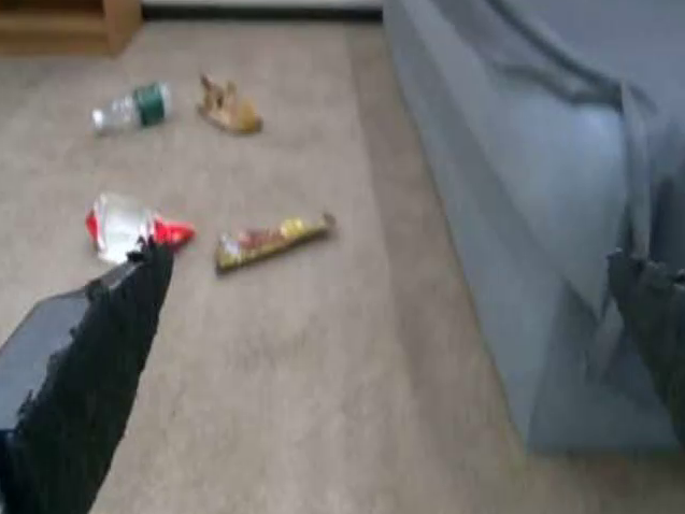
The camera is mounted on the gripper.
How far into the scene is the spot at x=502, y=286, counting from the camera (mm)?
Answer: 622
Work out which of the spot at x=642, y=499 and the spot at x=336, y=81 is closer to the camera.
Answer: spot at x=642, y=499
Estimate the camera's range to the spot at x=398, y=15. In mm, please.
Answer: 1265
